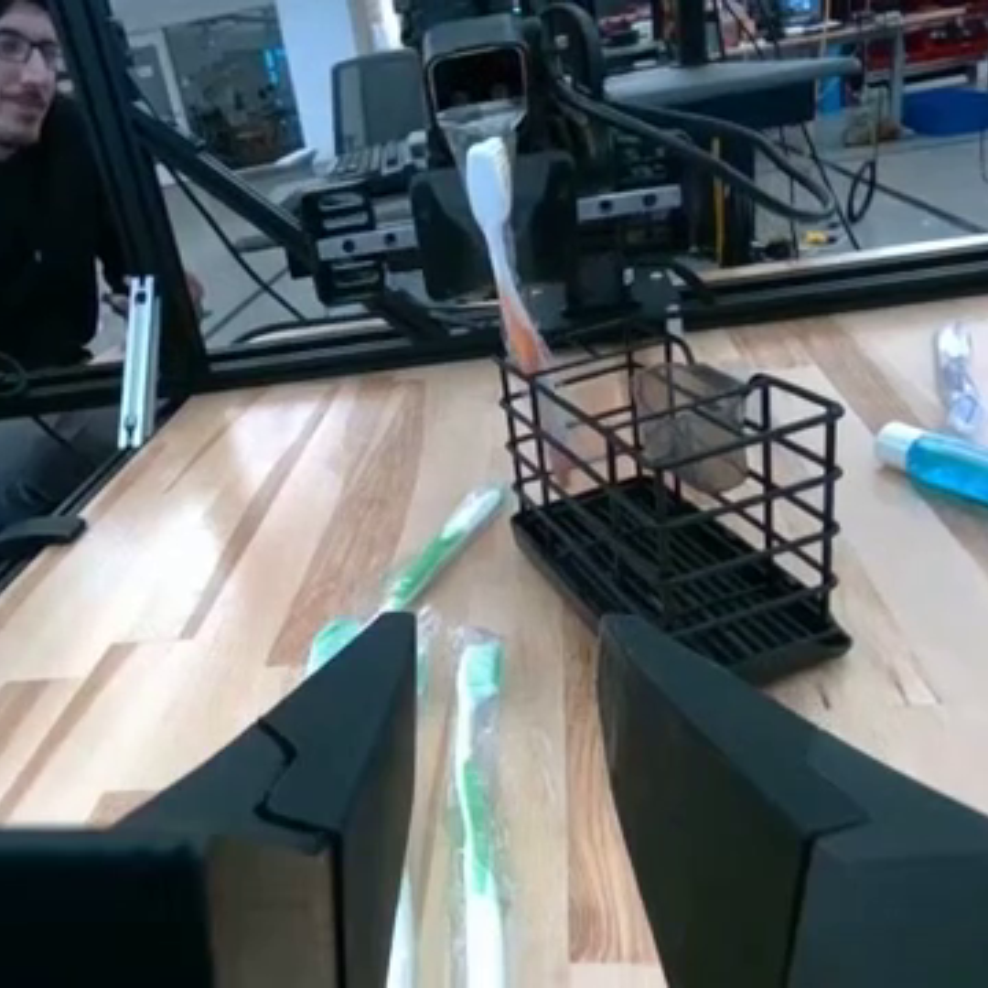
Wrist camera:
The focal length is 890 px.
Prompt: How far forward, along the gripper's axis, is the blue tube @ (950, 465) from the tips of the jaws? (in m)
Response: That'd be 0.307 m.

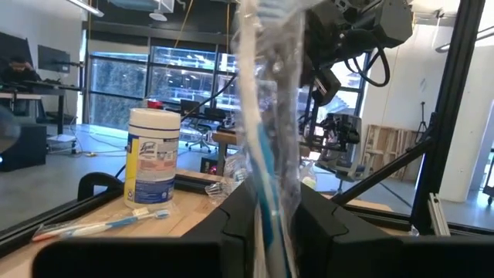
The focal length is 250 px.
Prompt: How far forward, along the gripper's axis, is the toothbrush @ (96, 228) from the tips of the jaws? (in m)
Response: That'd be 0.254 m.

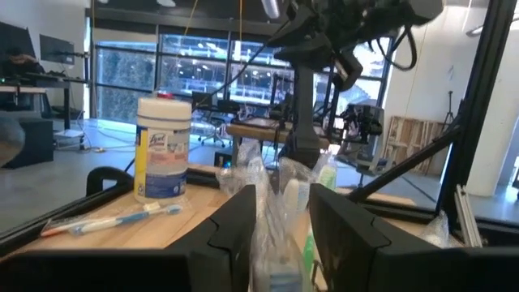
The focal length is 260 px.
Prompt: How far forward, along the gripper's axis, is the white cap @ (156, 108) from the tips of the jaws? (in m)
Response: That'd be 0.394 m.

